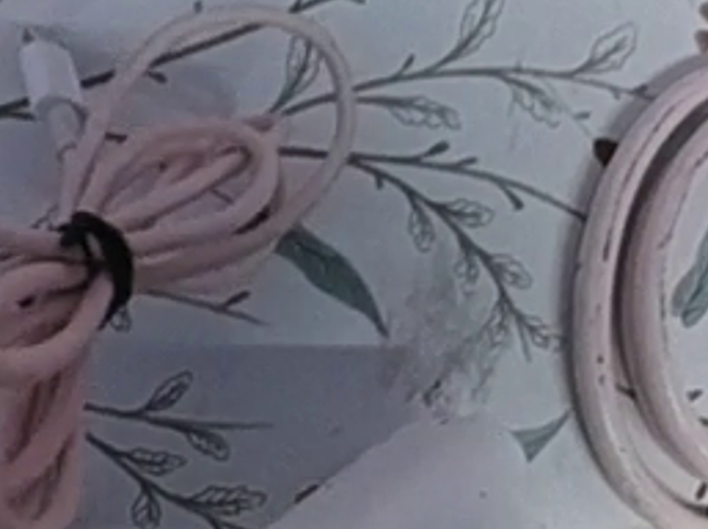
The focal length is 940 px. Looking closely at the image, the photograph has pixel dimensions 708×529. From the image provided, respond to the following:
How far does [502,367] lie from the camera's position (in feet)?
0.559

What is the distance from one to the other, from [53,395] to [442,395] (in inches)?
2.66

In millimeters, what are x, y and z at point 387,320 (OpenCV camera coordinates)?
(6, 10, 163)

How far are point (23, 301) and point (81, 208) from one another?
0.018m

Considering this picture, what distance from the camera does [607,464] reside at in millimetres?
174

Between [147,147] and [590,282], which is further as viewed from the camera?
[590,282]

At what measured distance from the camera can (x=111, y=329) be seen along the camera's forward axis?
0.483 feet

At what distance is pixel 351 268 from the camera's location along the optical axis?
0.529 ft

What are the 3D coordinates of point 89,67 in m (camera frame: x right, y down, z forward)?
(-0.043, -0.031, 0.146)

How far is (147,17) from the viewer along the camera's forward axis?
0.491 ft

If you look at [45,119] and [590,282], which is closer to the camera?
[45,119]

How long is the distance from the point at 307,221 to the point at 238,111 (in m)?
0.022

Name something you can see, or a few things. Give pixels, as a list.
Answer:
- thin bundled cable (42,293)

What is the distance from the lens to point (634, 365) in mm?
176

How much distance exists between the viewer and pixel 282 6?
0.157 m

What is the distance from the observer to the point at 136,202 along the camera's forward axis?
0.488 feet

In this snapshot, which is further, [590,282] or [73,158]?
[590,282]

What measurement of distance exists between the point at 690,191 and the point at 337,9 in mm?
76
